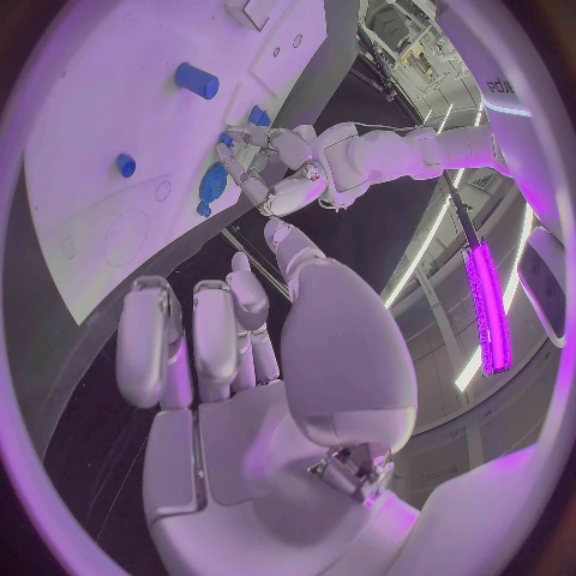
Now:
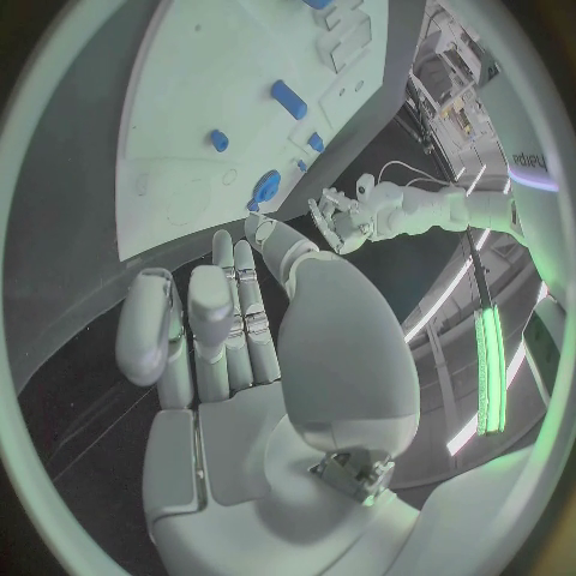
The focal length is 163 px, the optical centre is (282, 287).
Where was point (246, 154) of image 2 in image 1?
[173, 160]
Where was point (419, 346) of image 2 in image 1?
[411, 292]
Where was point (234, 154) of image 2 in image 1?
[154, 168]
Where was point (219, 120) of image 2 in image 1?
[121, 143]
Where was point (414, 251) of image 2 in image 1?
[391, 202]
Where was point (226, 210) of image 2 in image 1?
[173, 225]
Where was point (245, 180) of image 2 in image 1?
[183, 187]
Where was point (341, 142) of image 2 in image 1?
[292, 108]
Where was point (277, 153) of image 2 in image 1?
[213, 143]
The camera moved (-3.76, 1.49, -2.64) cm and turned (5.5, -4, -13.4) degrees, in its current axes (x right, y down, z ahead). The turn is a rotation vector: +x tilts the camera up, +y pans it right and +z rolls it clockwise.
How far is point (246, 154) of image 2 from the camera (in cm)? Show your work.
In image 1: (173, 160)
Lens distortion: too large to triangulate
Depth ≈ 18.6 cm
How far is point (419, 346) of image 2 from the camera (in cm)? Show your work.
In image 1: (411, 292)
Lens distortion: too large to triangulate
Depth ≈ 216.4 cm
